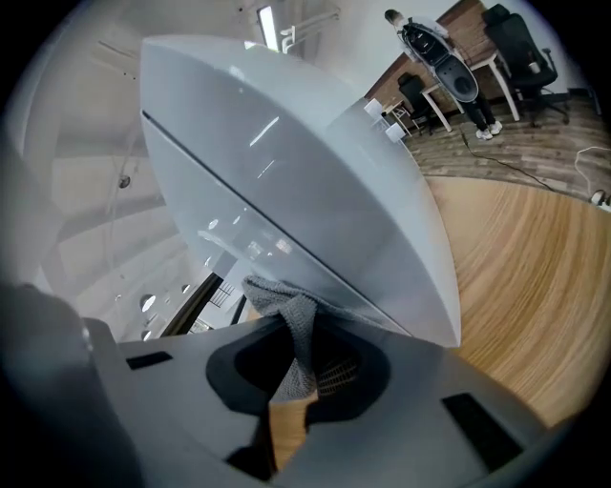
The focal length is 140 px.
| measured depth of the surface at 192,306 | 0.512 metres |
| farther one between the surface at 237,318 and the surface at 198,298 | the surface at 237,318 |
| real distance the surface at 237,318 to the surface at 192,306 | 0.245 metres |
